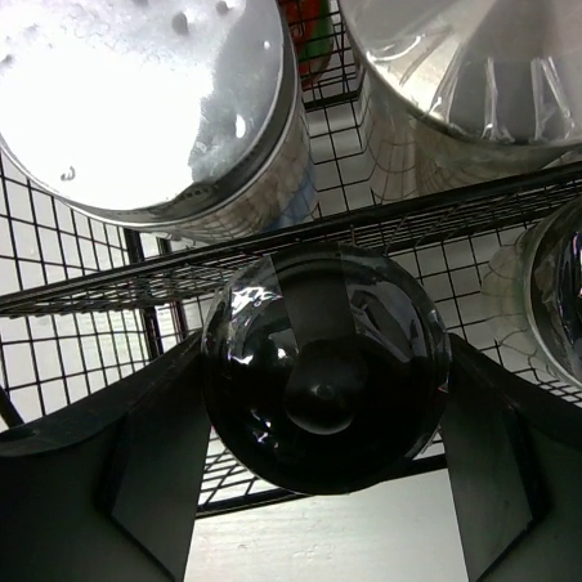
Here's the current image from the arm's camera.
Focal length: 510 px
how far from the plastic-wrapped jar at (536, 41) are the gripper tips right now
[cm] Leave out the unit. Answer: 9.6
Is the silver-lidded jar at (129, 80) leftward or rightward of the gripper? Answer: left
